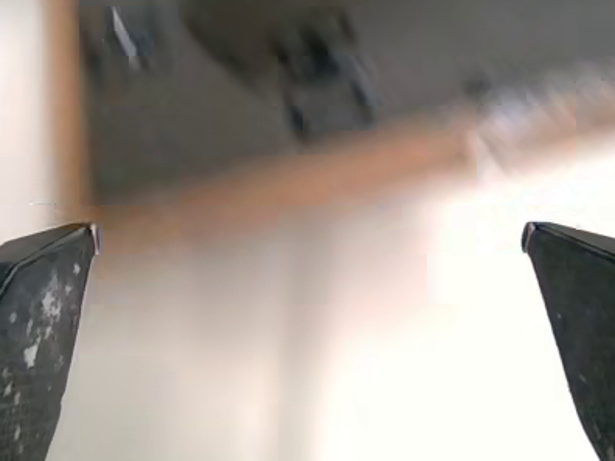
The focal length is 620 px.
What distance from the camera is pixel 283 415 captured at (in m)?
0.203

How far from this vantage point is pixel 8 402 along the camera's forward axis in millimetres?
68

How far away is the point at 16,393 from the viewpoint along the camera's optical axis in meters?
0.070

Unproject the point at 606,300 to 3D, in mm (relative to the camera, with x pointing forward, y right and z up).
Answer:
(83, 39, -9)

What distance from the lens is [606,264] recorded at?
0.083 m

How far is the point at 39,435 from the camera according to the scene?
7.7cm

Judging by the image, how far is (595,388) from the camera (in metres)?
0.087

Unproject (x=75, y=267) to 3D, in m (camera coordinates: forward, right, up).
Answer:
(0.090, -0.035, -0.006)

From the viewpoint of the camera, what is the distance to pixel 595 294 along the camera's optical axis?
0.086 metres

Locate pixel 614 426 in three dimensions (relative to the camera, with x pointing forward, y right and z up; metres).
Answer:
(0.082, 0.039, -0.025)

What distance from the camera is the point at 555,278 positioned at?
0.098 metres

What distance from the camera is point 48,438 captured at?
82mm

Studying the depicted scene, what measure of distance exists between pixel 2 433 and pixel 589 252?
0.078m
